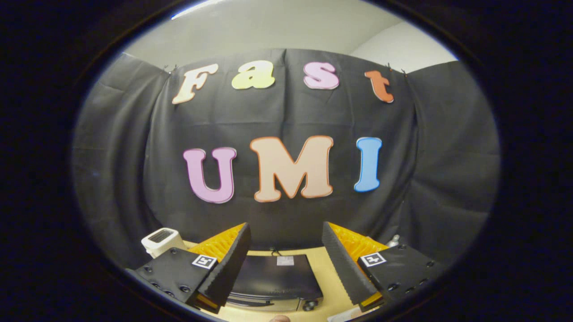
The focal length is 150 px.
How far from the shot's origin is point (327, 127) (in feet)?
2.06

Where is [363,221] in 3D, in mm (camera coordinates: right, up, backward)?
(401, -342, -674)

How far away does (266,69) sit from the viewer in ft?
2.03

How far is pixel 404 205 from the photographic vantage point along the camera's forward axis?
719 mm

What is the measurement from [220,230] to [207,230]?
78mm

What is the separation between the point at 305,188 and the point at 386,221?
0.62 meters

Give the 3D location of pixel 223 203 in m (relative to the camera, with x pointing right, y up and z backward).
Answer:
(-0.317, -0.200, -0.625)

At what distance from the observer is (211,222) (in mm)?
628

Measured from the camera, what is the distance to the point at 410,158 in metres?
0.69

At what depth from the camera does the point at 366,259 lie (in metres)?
0.06

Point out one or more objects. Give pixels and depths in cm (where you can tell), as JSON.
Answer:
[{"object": "tan table", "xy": [329, 273], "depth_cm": 43.5}, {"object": "black boxy metal toaster oven", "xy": [274, 281]}]

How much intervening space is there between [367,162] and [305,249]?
608mm

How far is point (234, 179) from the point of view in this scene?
61.8cm

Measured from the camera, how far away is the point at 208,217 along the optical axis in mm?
626

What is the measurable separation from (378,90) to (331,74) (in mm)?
307
